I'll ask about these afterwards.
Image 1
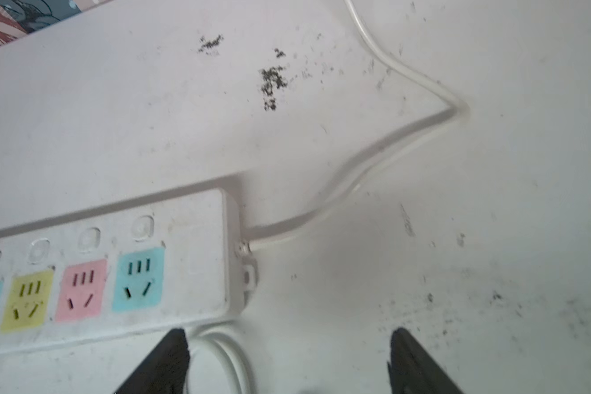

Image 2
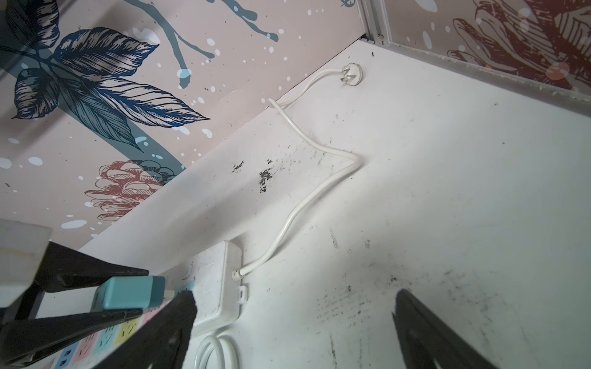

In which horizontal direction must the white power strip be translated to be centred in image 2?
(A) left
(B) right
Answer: B
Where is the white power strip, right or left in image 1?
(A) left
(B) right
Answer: A
